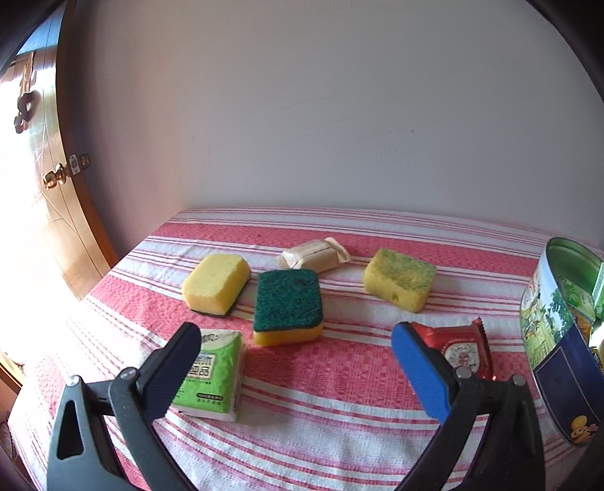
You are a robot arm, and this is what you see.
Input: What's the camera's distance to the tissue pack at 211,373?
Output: About 133 mm
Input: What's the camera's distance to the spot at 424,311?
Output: About 186 mm
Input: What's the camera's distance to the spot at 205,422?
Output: About 125 mm
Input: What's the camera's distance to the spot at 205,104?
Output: About 337 mm
